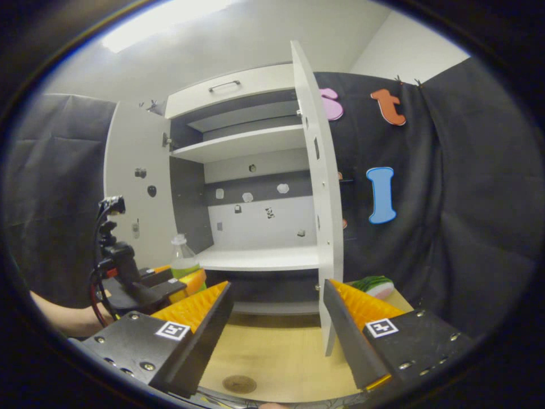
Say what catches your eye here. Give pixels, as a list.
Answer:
- worktop (276, 355)
- small round coaster (239, 384)

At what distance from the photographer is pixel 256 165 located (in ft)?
2.699

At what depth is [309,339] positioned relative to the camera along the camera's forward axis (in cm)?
51.5

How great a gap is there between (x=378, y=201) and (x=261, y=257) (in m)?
0.645

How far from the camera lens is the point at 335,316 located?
0.337 ft

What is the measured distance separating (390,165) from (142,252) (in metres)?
1.102

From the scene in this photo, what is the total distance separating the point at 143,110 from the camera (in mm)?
394

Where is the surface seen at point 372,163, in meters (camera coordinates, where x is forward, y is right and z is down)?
(0.784, 0.495, -0.235)

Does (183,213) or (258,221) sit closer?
(183,213)

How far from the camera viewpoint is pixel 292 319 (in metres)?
0.671

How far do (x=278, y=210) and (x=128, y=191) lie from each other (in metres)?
0.618

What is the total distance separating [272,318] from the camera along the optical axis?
0.695 meters

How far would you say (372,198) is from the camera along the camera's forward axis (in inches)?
31.93

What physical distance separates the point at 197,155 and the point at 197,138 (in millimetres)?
184

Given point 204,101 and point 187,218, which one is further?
point 187,218

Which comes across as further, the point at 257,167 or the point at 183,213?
the point at 257,167

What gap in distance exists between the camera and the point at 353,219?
842mm

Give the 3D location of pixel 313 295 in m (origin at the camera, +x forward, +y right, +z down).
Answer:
(0.708, 0.180, 0.460)
